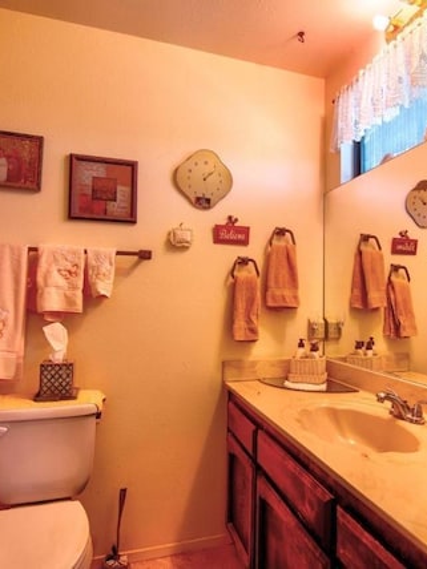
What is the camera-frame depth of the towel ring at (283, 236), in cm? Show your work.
Opposite edges: (267, 243), (296, 243)
Physical size across the view ≈ 14.3 cm
Size in the image = 296 - 267 = 29 px
Focal length ≈ 380 px
Distance = focal length * physical size / size in the image = 380 * 14.3 / 29 = 187.4 cm
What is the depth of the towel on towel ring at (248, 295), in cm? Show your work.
Opposite edges: (246, 258), (245, 341)
Physical size across the view ≈ 39.6 cm
Size in the image = sqrt((246 - 245)^2 + (341 - 258)^2) = 83 px
Distance = focal length * physical size / size in the image = 380 * 39.6 / 83 = 181.3 cm
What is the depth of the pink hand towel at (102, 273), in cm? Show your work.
Opposite edges: (100, 247), (100, 297)
Physical size across the view ≈ 20.7 cm
Size in the image = 297 - 247 = 50 px
Distance = focal length * physical size / size in the image = 380 * 20.7 / 50 = 157.3 cm
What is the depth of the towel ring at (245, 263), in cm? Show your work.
Opposite edges: (229, 272), (259, 272)
Physical size across the view ≈ 14.6 cm
Size in the image = 259 - 229 = 30 px
Distance = focal length * physical size / size in the image = 380 * 14.6 / 30 = 184.9 cm
